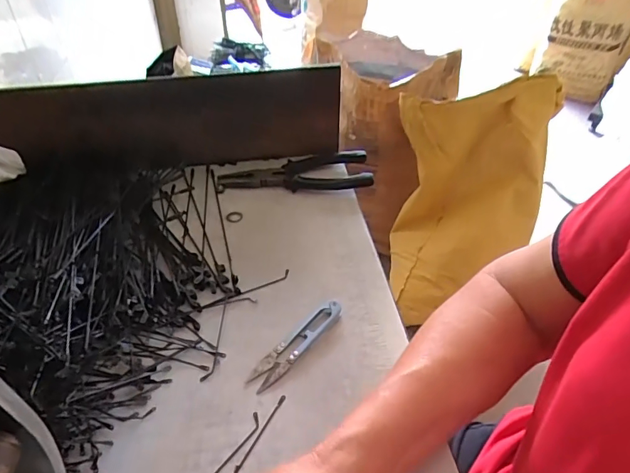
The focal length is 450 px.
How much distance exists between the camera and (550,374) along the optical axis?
269 mm

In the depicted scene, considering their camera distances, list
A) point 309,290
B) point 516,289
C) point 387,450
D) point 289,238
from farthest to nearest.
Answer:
point 289,238 > point 309,290 > point 516,289 > point 387,450

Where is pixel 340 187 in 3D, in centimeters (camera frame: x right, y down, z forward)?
(2.9, -5.6, 52.3)

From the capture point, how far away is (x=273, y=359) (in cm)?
36.3

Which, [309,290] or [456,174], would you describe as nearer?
[309,290]

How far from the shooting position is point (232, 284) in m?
0.419

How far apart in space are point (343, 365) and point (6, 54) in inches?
83.40

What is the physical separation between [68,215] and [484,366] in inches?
15.10

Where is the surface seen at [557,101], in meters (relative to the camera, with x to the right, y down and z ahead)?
(0.534, -0.296, 1.000)

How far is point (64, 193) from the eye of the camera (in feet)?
1.482

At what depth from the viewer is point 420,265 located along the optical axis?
1193 mm

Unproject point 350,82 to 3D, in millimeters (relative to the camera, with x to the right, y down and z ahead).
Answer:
(85, -374, 1095)

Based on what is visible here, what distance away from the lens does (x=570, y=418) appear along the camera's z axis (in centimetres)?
23.7

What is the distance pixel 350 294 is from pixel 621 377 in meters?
0.231

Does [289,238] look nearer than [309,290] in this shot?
No

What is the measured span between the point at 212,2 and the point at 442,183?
1723 millimetres

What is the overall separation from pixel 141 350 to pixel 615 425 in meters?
0.321

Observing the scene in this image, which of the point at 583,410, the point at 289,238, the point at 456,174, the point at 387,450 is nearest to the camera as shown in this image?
the point at 583,410

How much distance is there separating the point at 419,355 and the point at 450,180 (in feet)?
2.814

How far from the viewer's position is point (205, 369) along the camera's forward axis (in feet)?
1.176

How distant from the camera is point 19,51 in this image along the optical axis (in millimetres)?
1783

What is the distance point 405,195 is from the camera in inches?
54.23

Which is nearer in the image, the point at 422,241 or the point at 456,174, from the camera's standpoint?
the point at 456,174
